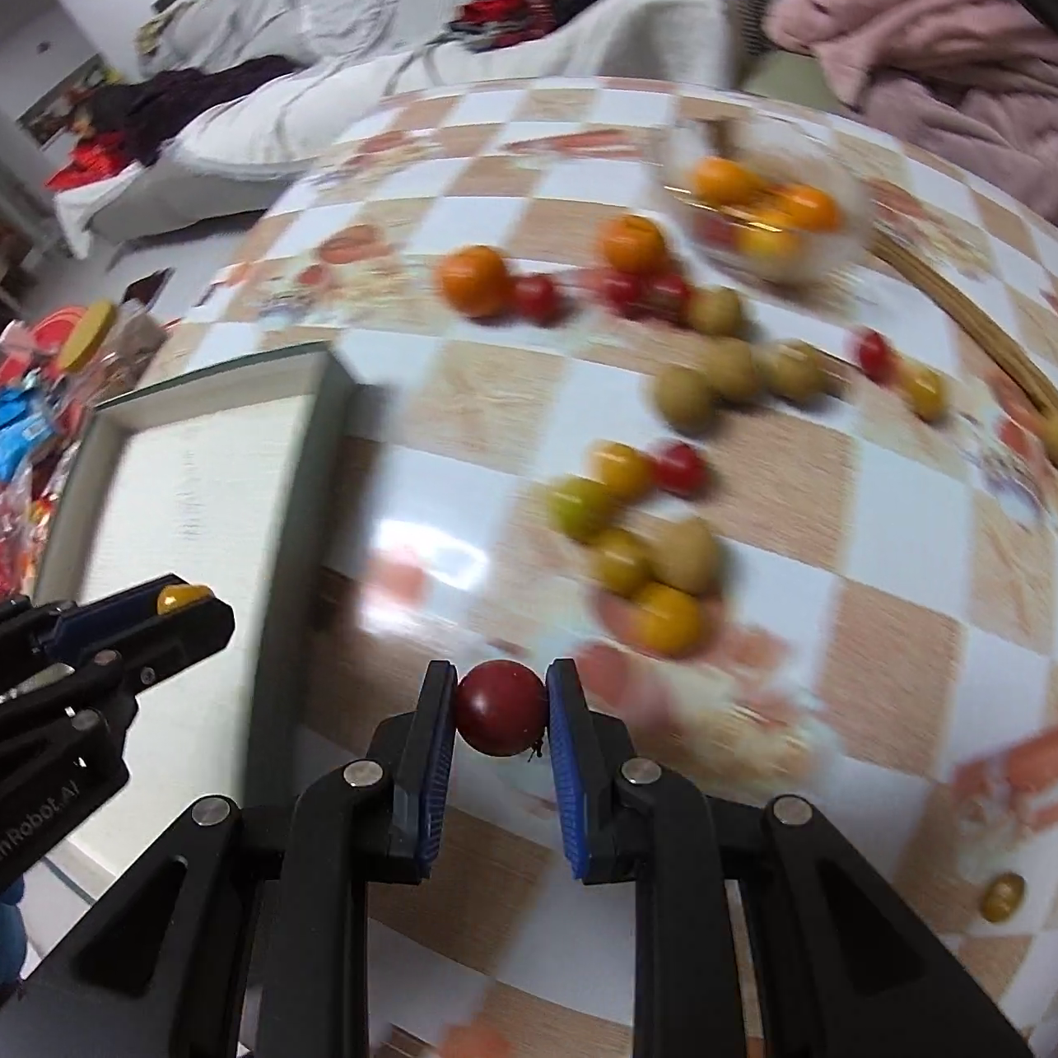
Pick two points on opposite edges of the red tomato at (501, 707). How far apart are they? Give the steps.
Actual span ≈ 2.3 cm
Edge pixels: (501, 659), (501, 757)
Apparent span = 757 - 659 = 98 px
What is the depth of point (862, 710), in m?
0.141
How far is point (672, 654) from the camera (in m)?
0.167
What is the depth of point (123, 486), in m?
0.263
